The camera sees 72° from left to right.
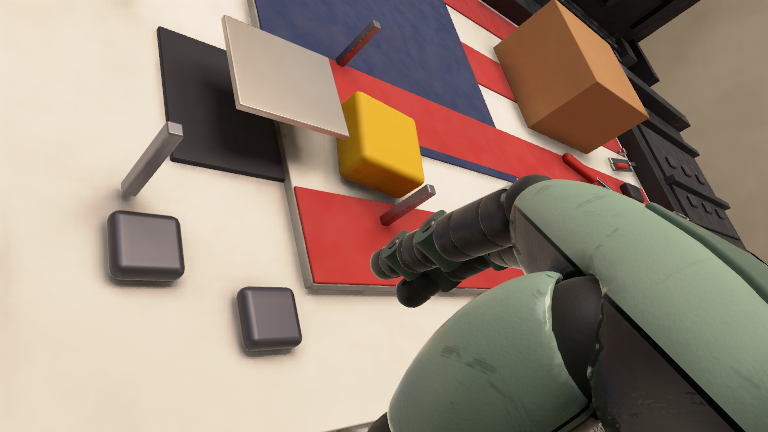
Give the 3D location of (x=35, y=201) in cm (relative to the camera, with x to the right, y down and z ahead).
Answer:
(-24.9, -1.0, 37.5)

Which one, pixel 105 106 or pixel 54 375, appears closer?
pixel 54 375

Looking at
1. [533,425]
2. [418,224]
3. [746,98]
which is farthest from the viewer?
[746,98]

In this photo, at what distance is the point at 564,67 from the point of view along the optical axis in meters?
1.04

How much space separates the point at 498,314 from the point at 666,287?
0.02m

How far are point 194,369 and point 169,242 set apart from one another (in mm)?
100

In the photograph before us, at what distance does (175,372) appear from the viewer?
1.268 ft

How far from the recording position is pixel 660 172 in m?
1.55

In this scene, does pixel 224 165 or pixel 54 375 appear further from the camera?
pixel 224 165

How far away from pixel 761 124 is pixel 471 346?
392.5cm

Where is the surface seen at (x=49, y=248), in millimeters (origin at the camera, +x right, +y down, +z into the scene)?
(-234, 23, 367)

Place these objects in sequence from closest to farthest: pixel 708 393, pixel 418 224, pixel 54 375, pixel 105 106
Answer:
1. pixel 708 393
2. pixel 54 375
3. pixel 105 106
4. pixel 418 224

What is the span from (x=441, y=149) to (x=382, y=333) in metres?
0.34

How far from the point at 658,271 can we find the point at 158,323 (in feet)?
1.29

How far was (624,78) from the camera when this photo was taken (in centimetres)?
119.8

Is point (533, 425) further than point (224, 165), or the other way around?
point (224, 165)

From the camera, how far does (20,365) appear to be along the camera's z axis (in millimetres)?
324

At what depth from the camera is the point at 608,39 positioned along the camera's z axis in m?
1.78

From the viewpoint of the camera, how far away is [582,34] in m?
1.10

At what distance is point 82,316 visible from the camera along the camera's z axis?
36.1 cm

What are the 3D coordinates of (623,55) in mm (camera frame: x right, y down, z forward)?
(836, -561, 1834)

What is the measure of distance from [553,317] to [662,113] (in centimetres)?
217.6

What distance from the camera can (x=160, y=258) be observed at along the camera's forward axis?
1.314 ft
